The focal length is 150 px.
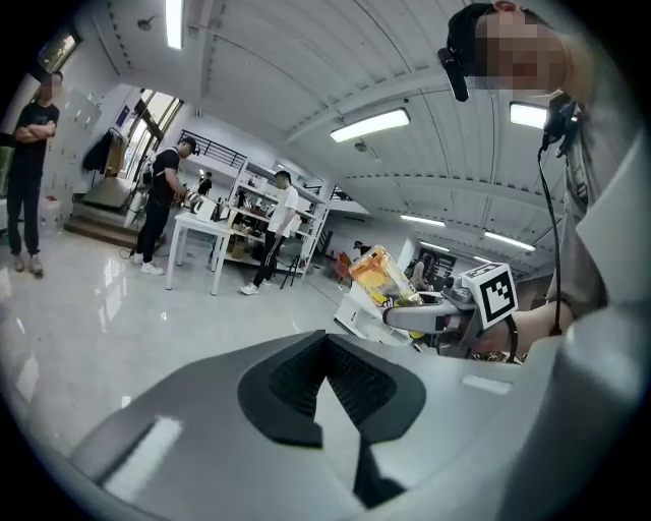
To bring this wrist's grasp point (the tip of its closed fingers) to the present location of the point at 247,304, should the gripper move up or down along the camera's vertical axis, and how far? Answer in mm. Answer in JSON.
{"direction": "down", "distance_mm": 512}

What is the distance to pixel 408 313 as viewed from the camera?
0.574ft

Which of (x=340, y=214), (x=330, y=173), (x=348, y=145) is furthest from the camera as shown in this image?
(x=340, y=214)

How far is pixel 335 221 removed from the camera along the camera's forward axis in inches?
235.77

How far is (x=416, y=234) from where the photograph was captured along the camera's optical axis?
512.1 centimetres

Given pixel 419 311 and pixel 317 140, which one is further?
pixel 317 140

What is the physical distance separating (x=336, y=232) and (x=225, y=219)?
4.479 m

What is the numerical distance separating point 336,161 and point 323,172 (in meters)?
0.455

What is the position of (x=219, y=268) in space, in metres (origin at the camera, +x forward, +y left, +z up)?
(1.496, 1.140, -0.132)

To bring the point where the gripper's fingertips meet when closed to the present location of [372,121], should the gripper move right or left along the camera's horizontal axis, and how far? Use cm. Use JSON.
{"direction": "right", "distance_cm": 57.4}

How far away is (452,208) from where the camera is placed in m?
3.028

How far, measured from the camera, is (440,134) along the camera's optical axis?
1.437 m

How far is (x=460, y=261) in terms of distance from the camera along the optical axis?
464.8 centimetres

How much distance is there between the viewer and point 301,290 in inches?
111.59

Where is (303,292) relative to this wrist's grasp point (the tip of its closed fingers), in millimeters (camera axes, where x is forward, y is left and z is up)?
(2664, 372, -619)

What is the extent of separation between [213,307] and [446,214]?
5211mm

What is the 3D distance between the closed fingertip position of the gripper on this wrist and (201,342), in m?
1.296

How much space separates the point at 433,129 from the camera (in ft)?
4.665

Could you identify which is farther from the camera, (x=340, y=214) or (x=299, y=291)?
(x=340, y=214)

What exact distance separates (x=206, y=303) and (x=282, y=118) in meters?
3.250

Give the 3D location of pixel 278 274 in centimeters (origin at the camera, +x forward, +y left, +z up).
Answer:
(323.3, 97.6, -39.1)

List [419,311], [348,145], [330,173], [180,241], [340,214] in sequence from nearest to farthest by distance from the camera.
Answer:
1. [419,311]
2. [180,241]
3. [348,145]
4. [330,173]
5. [340,214]

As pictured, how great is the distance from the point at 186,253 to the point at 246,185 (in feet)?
4.732

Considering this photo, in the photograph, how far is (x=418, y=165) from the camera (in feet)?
7.575

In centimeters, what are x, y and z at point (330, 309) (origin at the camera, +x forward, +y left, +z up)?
(240.0, -10.8, -86.8)

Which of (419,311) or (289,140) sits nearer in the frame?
(419,311)

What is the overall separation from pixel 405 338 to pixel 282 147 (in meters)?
4.022
